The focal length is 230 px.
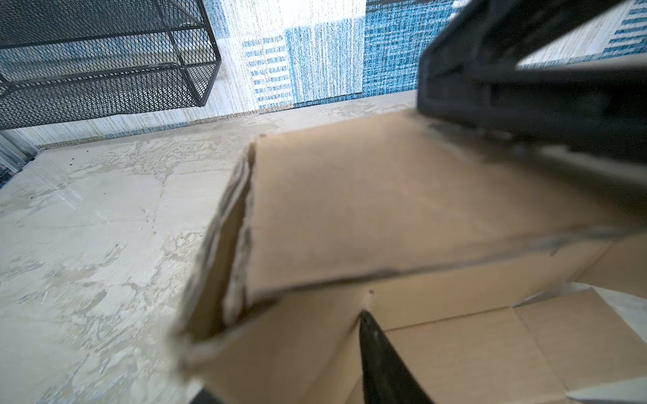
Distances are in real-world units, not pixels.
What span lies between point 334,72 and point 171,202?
1.071 feet

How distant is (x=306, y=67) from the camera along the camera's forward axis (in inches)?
15.45

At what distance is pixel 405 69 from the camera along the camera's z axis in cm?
41.4

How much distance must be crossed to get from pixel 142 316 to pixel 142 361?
1.32 inches

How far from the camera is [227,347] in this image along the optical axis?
0.049m

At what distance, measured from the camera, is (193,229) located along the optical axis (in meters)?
0.243

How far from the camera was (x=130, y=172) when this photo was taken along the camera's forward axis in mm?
321

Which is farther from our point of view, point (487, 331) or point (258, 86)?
point (258, 86)

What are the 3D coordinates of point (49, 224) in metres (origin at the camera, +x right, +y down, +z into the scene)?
(-0.313, 0.033, 0.271)

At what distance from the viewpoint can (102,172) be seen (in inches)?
12.94

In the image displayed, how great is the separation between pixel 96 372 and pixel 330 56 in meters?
0.450

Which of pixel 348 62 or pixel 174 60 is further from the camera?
pixel 348 62

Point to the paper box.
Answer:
(403, 209)

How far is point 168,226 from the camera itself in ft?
0.817

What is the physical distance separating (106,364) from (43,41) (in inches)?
16.53

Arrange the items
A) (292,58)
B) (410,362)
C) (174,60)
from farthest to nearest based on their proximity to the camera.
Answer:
(292,58)
(174,60)
(410,362)

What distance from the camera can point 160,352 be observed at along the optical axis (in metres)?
0.170

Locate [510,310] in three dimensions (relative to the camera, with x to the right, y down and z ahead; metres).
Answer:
(0.145, 0.078, 0.164)
